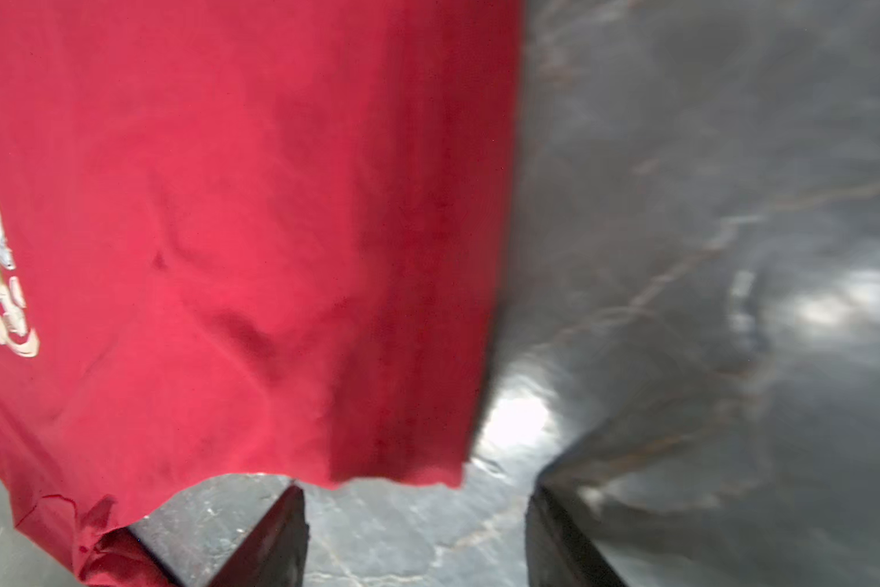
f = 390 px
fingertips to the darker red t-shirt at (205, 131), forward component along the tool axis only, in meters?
0.05
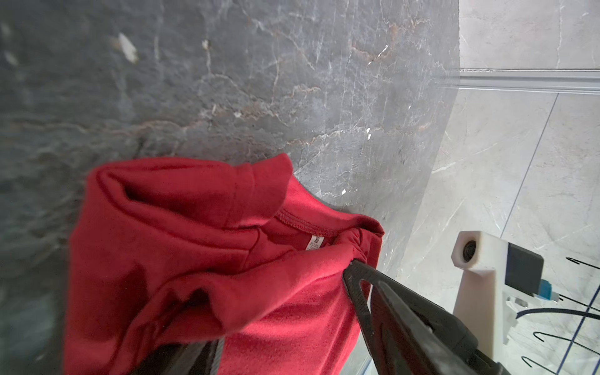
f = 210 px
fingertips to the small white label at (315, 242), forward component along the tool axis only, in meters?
0.05
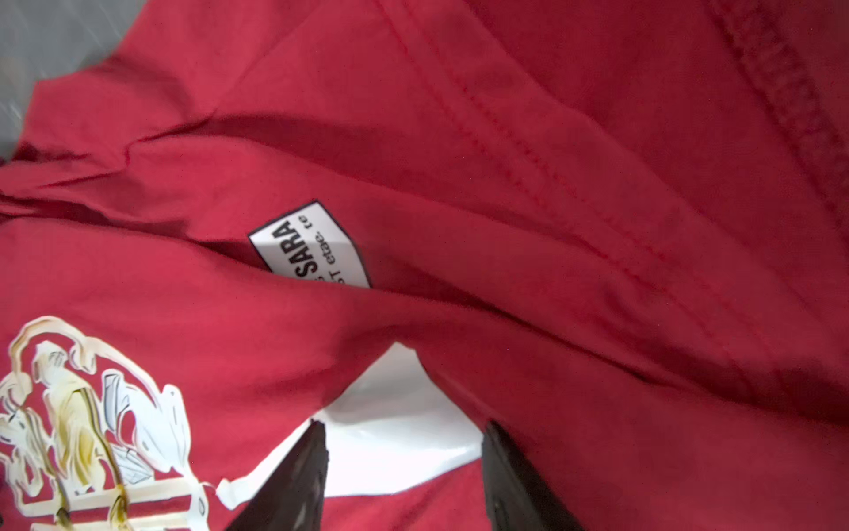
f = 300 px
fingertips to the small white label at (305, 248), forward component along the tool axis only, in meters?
0.03
